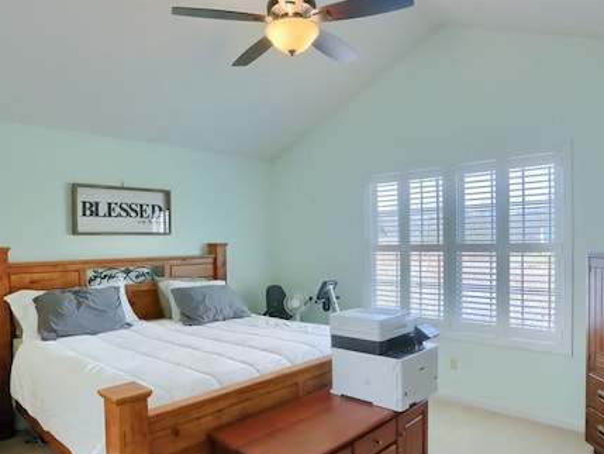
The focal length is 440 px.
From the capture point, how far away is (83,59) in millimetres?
3036

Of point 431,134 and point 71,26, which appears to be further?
point 431,134

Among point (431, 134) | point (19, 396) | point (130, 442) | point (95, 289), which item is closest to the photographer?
point (130, 442)

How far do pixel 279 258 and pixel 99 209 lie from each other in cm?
221

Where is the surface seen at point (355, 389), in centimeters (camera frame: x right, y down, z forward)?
(29, 89, 240)

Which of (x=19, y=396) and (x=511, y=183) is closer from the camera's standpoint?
(x=19, y=396)

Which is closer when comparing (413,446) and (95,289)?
(413,446)

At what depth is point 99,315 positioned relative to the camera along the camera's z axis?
3230mm

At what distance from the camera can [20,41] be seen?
8.95 ft

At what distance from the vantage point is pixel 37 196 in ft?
11.4

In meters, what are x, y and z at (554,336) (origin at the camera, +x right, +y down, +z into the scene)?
(1.95, 0.85, 3.49)

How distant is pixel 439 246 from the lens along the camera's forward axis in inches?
160

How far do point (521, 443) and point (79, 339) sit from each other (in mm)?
3177

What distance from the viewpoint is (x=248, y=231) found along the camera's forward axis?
5134 mm

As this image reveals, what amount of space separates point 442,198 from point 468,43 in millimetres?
1320

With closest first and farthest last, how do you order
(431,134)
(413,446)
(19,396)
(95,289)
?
(413,446)
(19,396)
(95,289)
(431,134)

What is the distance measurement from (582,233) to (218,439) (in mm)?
2961

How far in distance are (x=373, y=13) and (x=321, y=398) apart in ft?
6.70

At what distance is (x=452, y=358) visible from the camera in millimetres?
3975

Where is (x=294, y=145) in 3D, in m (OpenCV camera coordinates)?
(-0.09, -0.94, 5.20)

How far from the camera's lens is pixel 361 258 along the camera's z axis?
4563 millimetres

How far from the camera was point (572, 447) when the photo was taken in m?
3.07

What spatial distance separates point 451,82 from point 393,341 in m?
2.60
